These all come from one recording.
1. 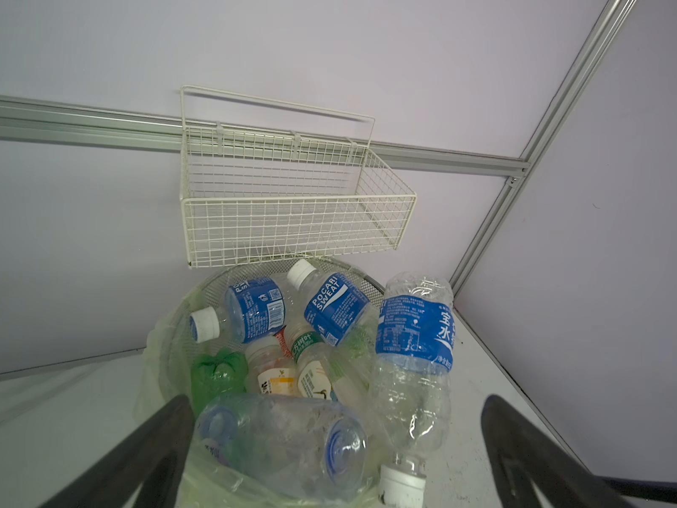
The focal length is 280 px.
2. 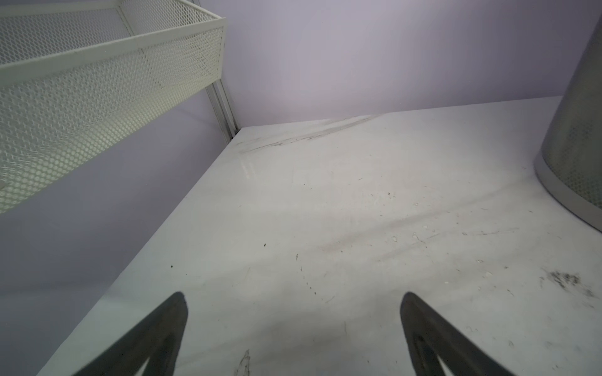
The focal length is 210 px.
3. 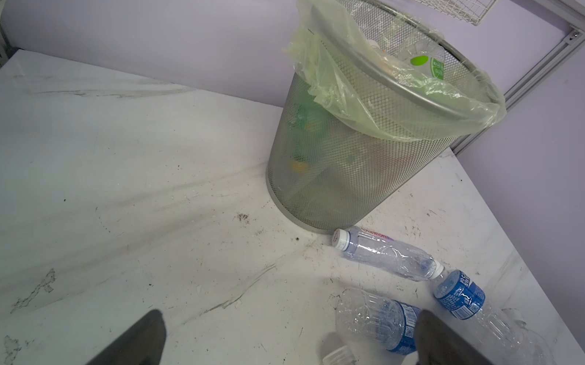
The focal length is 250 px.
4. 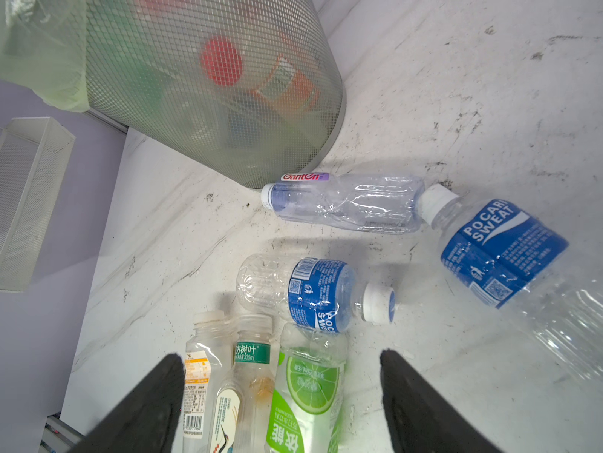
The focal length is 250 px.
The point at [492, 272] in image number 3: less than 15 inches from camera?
nope
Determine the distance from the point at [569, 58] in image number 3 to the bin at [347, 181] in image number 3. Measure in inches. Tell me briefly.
That's roughly 29.5 inches.
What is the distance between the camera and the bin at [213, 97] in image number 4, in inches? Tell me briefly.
It's roughly 8.0 inches from the lens.
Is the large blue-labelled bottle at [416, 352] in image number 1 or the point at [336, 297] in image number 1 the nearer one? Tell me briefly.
I'd say the large blue-labelled bottle at [416, 352] in image number 1.
